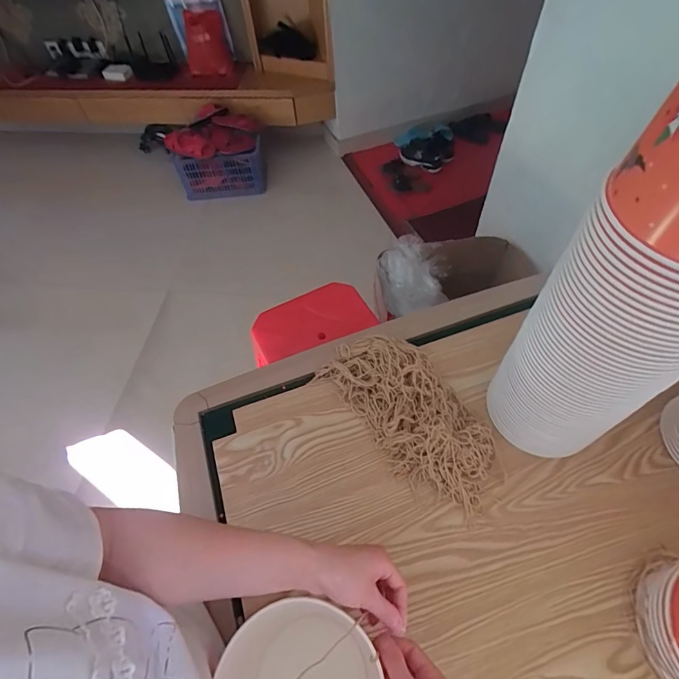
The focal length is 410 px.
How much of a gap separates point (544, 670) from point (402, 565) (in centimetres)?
19.1

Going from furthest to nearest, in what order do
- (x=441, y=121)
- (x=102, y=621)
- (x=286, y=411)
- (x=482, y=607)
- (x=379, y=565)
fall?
(x=441, y=121) → (x=286, y=411) → (x=482, y=607) → (x=379, y=565) → (x=102, y=621)

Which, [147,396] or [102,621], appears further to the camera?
[147,396]

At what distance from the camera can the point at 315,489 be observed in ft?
1.998

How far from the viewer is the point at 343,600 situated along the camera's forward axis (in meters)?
0.393

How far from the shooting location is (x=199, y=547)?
386 millimetres

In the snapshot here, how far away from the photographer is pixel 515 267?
3.937 ft

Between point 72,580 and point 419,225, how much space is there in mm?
2000

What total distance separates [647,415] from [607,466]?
120mm

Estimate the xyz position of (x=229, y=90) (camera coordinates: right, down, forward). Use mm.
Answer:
(-587, -1322, 2152)

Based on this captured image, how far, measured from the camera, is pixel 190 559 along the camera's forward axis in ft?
1.242

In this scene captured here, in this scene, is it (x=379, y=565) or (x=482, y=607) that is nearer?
(x=379, y=565)

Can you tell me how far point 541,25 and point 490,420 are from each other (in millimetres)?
839

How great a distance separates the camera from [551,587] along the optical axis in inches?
20.62

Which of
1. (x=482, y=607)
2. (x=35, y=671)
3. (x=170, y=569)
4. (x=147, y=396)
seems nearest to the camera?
(x=35, y=671)

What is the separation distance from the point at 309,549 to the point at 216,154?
2.095 m

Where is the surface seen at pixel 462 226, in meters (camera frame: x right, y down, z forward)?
(0.588, -0.539, 1.933)

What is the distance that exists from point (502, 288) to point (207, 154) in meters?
1.841

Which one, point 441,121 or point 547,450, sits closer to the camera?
point 547,450

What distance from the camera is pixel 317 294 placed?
41.90 inches

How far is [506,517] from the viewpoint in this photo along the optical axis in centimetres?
57.0

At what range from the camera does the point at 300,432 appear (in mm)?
657

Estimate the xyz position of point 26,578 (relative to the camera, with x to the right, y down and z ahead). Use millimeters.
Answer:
(-187, 143, 242)
